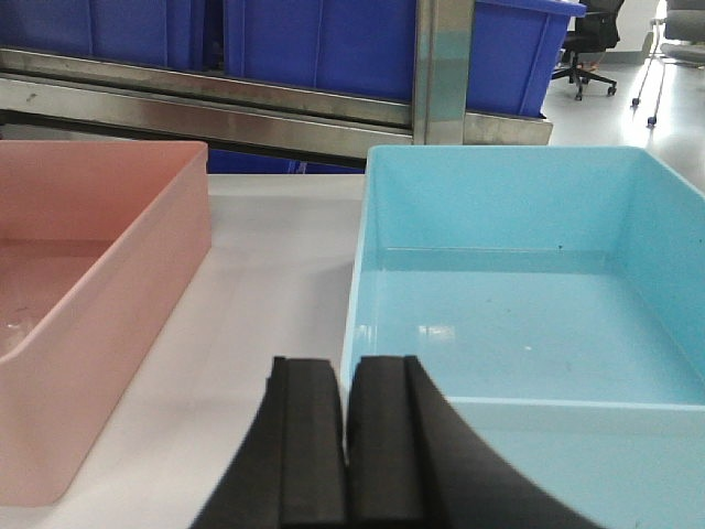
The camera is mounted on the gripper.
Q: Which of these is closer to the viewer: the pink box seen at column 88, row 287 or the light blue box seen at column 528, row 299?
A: The pink box, it seems.
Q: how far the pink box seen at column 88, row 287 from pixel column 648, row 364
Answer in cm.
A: About 37.4 centimetres, straight-line.
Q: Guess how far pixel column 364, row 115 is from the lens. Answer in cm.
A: Depth: 71.6 centimetres.
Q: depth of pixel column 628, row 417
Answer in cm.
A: Pixel column 628, row 417 sits about 22.4 centimetres away.
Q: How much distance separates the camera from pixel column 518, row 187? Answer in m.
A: The depth is 0.500 metres.
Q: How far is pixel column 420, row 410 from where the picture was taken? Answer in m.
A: It's 0.093 metres away.
